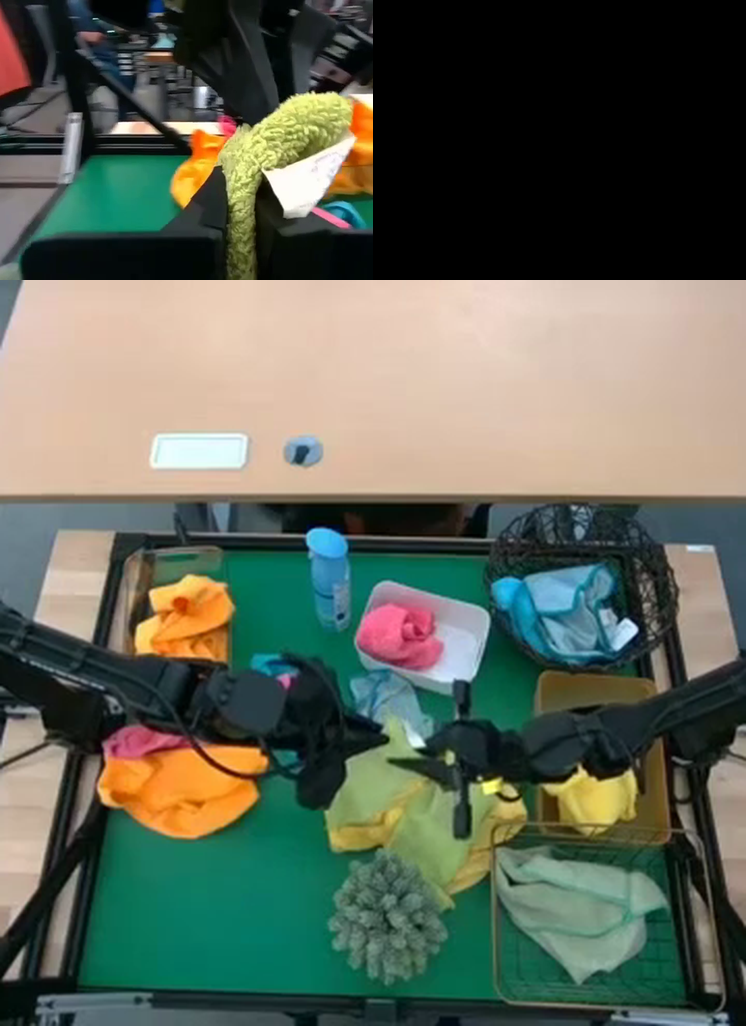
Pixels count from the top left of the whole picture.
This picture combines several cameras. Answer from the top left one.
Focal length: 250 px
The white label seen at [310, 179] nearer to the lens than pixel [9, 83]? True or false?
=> true
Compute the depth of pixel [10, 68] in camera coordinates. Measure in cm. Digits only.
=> 282.4
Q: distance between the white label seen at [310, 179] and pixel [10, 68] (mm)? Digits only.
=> 3450
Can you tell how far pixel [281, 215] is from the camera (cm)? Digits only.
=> 6.3
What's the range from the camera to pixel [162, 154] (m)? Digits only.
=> 0.596
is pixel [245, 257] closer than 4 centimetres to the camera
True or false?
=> false
